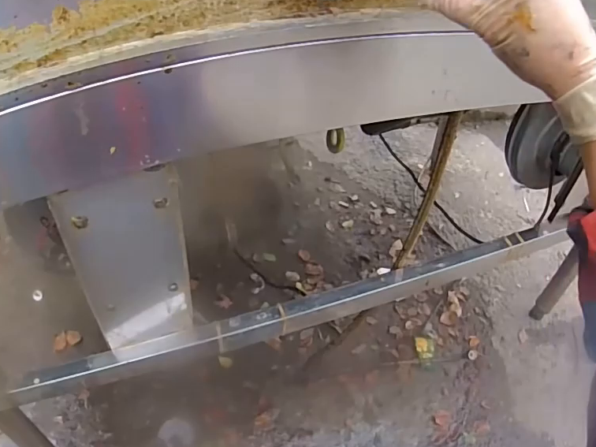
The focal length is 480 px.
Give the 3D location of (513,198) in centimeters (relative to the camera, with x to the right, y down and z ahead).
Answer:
(71.5, -9.9, 147.8)

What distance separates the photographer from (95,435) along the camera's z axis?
0.859m

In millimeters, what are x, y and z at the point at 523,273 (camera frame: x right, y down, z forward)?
(645, 118, 1257)

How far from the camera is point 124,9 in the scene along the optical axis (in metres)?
0.299

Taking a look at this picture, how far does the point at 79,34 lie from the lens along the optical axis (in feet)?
0.969

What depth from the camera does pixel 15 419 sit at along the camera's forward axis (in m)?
0.608

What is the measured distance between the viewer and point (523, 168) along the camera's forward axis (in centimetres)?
70.0

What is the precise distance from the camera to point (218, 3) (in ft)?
1.066

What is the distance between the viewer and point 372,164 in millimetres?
1536

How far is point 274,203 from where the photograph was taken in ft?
4.532

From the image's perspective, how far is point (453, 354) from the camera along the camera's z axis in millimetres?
1070
